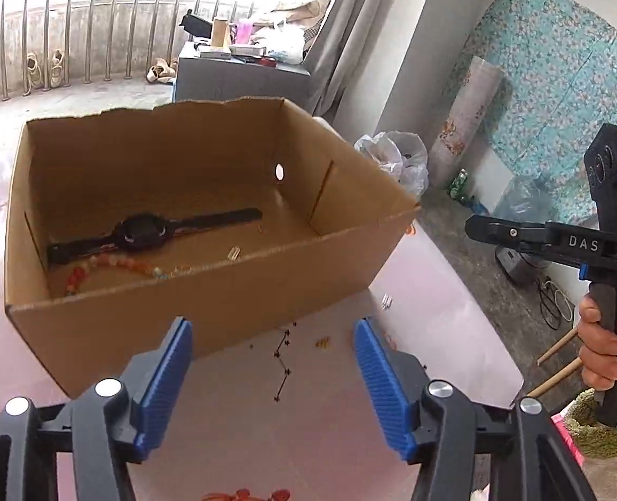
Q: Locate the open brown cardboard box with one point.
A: (140, 317)
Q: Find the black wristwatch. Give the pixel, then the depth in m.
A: (140, 232), 0.274 m
